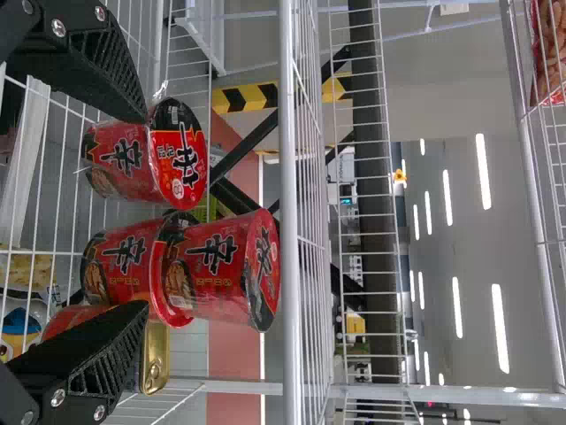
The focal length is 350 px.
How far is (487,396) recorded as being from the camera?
0.42 metres

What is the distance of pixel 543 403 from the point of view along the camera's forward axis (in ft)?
1.34

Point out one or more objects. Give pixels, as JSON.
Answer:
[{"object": "red bag", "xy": [550, 44]}]

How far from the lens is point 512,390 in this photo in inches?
16.47
